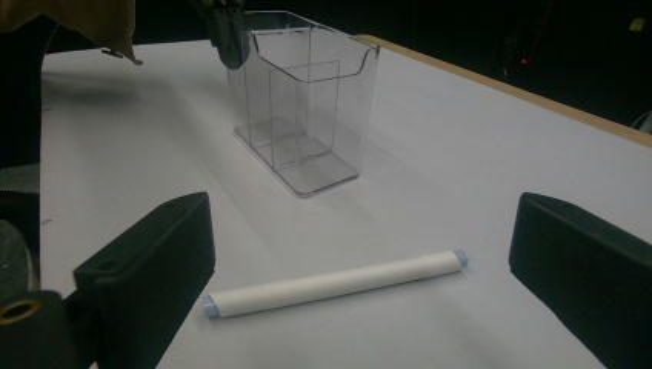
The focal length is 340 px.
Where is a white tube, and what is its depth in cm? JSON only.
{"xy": [282, 294], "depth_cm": 17.2}
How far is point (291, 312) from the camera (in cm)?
17.3
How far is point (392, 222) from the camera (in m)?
0.233
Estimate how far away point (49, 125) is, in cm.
31.7
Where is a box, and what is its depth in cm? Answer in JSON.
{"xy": [311, 111], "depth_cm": 20.9}
